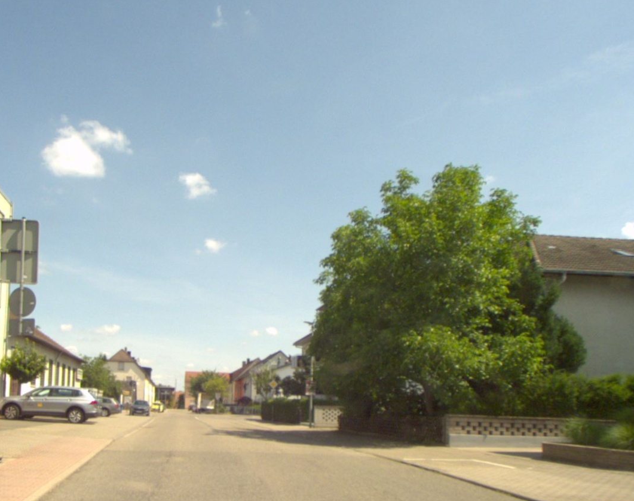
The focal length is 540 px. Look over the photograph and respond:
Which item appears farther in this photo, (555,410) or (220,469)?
(555,410)

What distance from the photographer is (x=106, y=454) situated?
12.1m

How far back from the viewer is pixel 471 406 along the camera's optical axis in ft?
59.1

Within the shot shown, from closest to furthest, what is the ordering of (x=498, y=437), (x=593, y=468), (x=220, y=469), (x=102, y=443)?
(x=220, y=469) → (x=593, y=468) → (x=102, y=443) → (x=498, y=437)

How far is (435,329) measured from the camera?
1873 centimetres

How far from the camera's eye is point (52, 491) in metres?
7.29

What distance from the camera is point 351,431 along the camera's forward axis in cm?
2605

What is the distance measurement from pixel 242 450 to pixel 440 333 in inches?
300

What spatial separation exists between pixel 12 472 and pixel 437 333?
45.0 ft

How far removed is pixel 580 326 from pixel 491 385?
545 cm

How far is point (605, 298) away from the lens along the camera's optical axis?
931 inches

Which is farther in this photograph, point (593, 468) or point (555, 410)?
point (555, 410)

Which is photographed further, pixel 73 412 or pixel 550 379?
pixel 73 412

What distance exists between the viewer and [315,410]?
108ft

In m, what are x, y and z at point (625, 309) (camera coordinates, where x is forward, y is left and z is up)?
(23.76, -11.40, -2.61)

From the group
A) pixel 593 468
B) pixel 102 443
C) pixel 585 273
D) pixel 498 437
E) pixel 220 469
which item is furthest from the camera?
pixel 585 273

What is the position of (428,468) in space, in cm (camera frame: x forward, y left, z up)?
(1219, -249, -486)

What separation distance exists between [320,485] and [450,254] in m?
11.3

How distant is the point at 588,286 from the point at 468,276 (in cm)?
522

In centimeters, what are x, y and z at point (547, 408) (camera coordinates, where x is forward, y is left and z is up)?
(1872, -723, -518)

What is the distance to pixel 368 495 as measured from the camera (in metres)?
8.65

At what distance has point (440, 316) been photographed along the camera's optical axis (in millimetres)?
20046

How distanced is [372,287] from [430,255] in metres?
4.09
